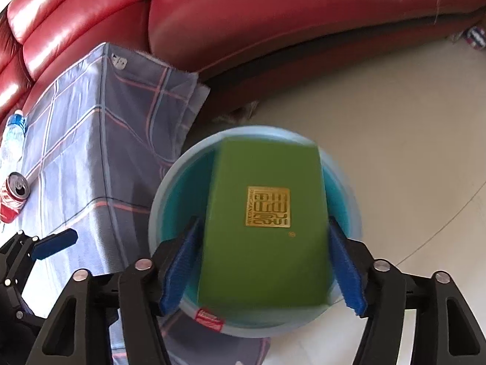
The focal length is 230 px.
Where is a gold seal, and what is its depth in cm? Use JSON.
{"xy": [267, 219], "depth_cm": 10.6}
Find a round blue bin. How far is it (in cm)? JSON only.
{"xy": [159, 208], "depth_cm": 23.8}
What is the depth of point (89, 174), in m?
0.213
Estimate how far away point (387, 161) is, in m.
0.636
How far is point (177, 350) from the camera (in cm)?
16.7
